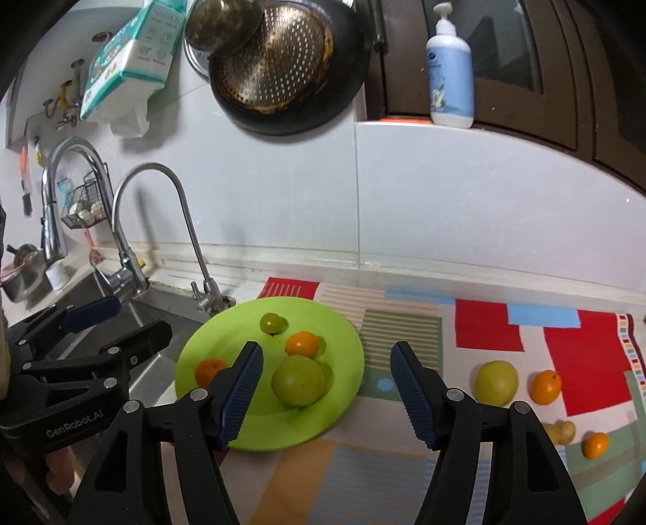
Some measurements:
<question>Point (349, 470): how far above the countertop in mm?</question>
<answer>0 mm</answer>
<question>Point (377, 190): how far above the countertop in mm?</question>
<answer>150 mm</answer>
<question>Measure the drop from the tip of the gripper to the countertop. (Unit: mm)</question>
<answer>129 mm</answer>
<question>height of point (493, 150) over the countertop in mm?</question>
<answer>223 mm</answer>
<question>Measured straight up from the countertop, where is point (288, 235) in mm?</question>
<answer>73 mm</answer>
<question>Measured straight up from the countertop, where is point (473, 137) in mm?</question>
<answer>234 mm</answer>
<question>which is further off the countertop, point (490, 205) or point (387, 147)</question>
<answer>point (387, 147)</answer>
